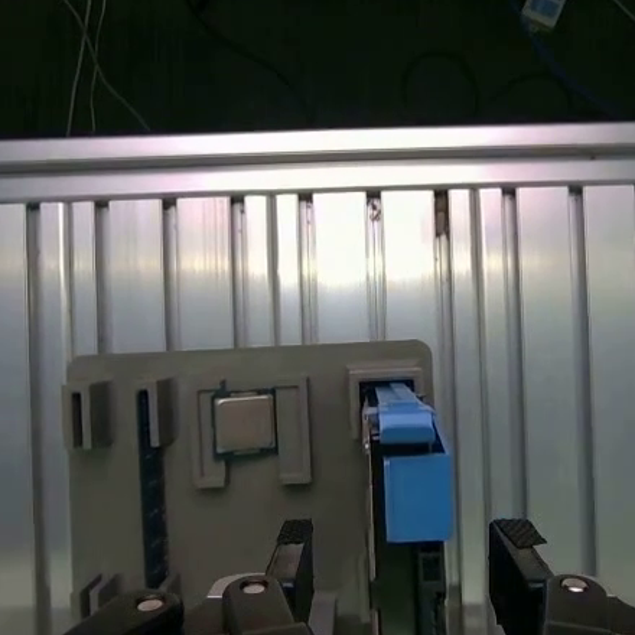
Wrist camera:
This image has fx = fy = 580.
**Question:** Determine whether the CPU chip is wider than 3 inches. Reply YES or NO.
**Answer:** NO

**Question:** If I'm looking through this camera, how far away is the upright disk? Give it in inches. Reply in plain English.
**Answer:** That's 6.9 inches.

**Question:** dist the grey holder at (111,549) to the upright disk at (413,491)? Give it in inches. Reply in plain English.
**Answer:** It comes to 9.1 inches.

